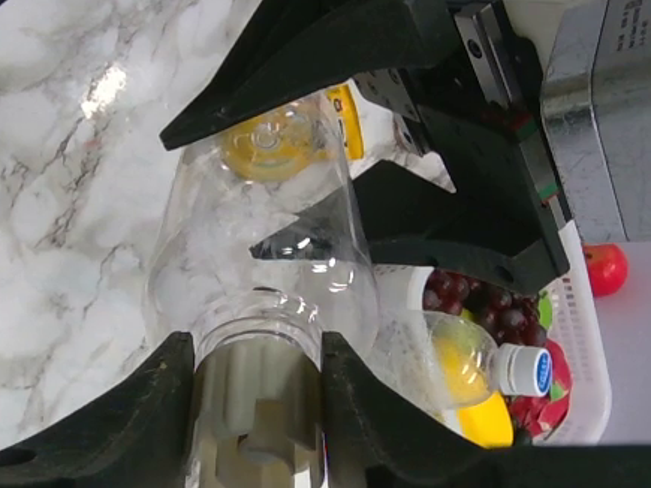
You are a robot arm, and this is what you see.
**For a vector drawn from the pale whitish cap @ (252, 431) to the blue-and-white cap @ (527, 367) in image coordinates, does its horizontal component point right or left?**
right

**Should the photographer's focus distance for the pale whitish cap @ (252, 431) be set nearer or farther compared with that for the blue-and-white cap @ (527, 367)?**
nearer

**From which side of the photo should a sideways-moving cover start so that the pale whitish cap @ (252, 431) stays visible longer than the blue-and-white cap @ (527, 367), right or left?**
right

